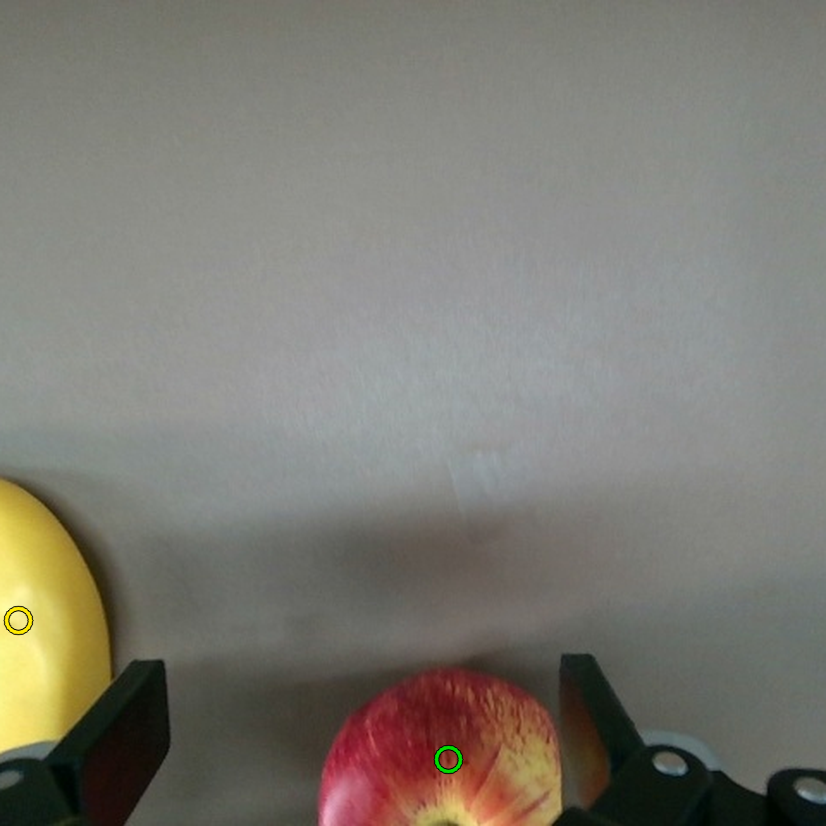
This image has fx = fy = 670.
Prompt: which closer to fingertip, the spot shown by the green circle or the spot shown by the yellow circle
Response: The spot shown by the green circle sits closer.

